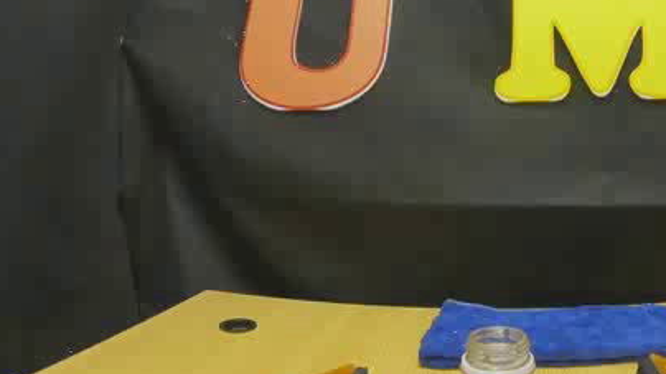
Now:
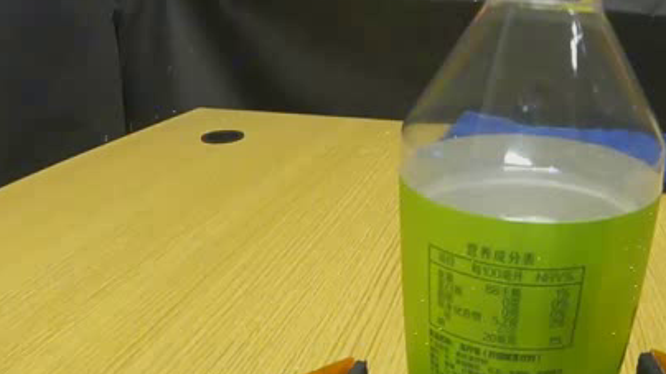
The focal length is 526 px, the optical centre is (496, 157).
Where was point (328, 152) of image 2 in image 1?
[335, 343]
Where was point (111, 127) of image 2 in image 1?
[130, 308]
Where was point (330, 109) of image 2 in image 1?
[327, 293]
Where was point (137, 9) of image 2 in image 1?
[139, 189]
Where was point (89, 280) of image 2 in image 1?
out of view
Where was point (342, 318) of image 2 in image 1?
out of view
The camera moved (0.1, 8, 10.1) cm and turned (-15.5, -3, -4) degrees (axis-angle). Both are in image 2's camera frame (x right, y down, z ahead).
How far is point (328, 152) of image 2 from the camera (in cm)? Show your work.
Match in image 1: (335, 343)
Lens distortion: too large to triangulate
Estimated depth ≈ 50.9 cm
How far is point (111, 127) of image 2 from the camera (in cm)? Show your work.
Match in image 1: (130, 308)
Lens distortion: too large to triangulate
Estimated depth ≈ 67.3 cm
